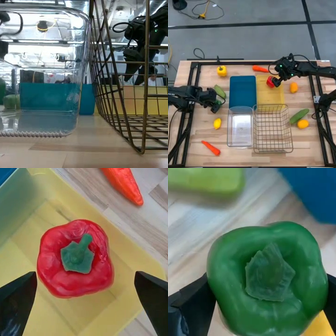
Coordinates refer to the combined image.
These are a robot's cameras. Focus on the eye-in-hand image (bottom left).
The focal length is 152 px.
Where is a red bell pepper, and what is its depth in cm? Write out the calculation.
Position in the image: (76, 259)
Endpoints: (66, 224), (79, 296)
Apparent size = √((79 - 66)² + (296 - 224)²) = 73 px
Actual size ≈ 6.4 cm
Distance from the camera = focal length × actual size / apparent size = 152 × 6.4 / 73 = 13.3 cm
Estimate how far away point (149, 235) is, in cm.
19.4
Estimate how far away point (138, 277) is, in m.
0.101
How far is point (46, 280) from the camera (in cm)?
13.1
